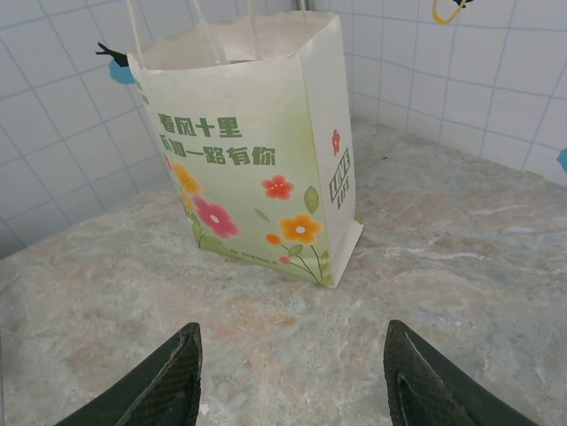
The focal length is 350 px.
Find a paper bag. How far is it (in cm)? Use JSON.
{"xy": [244, 98], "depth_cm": 27.1}
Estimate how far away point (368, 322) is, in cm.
36.6
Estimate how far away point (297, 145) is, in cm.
29.3
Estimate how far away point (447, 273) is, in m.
0.399
